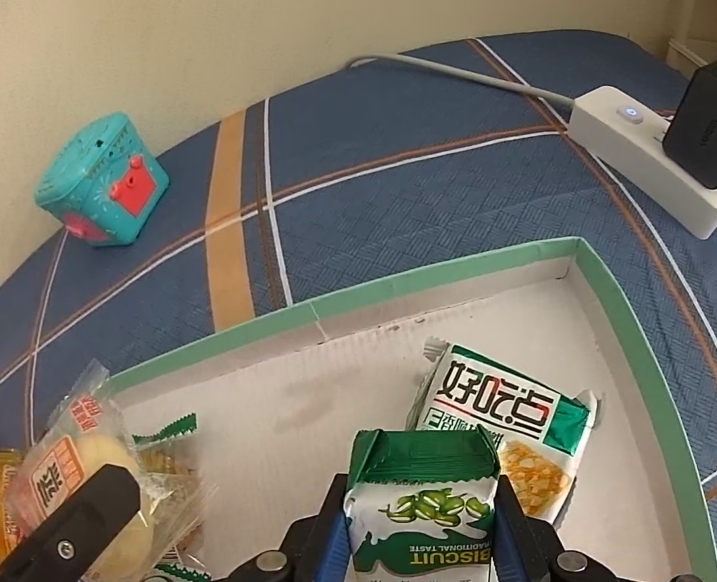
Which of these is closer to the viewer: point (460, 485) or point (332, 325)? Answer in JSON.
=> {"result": "point (460, 485)"}
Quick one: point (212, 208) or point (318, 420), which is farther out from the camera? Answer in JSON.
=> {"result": "point (212, 208)"}
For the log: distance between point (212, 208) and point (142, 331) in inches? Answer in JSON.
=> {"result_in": 3.7}
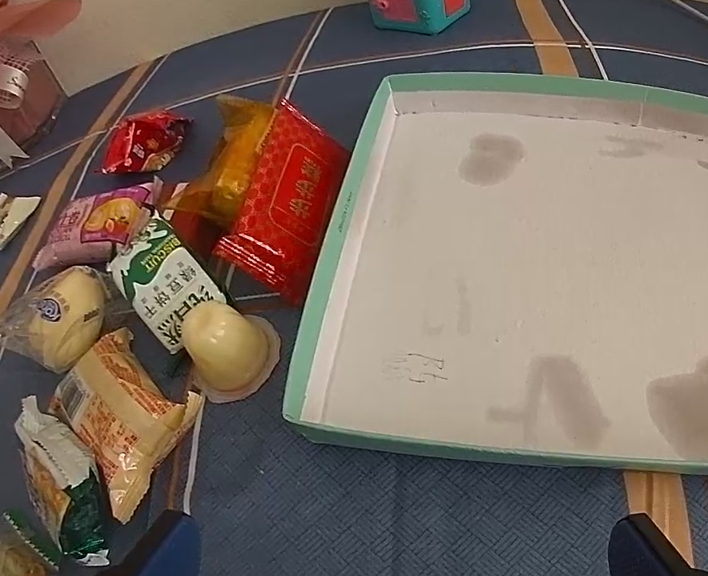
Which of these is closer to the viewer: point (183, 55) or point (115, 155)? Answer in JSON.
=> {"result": "point (115, 155)"}
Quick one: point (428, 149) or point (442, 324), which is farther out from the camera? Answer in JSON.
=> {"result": "point (428, 149)"}
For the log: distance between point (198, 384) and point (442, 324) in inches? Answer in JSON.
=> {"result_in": 4.9}
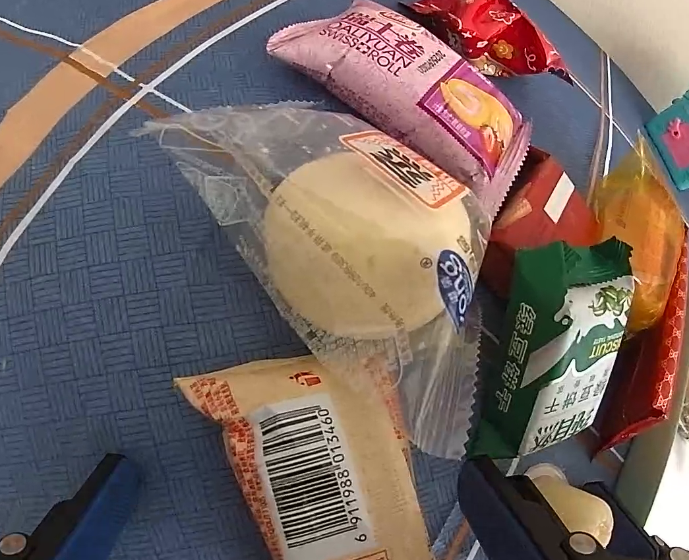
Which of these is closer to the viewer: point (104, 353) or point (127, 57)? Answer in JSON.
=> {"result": "point (104, 353)"}
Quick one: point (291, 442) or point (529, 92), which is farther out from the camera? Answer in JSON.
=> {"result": "point (529, 92)"}
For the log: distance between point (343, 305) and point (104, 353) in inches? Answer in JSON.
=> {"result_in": 2.8}
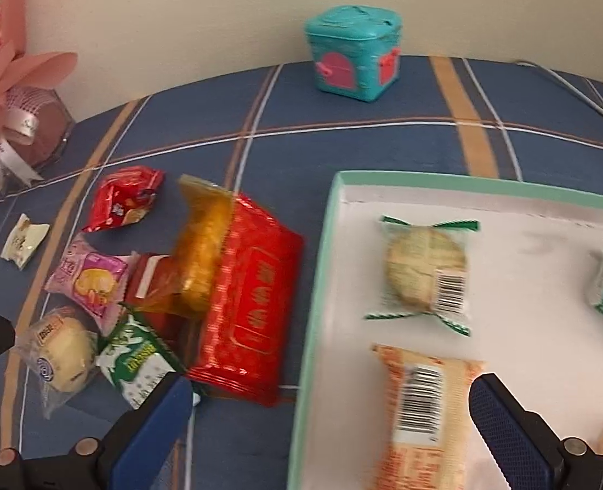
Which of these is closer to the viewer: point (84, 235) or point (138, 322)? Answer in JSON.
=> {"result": "point (138, 322)"}
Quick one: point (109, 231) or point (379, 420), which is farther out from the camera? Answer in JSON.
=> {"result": "point (109, 231)"}
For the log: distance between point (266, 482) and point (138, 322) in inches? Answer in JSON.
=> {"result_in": 4.7}
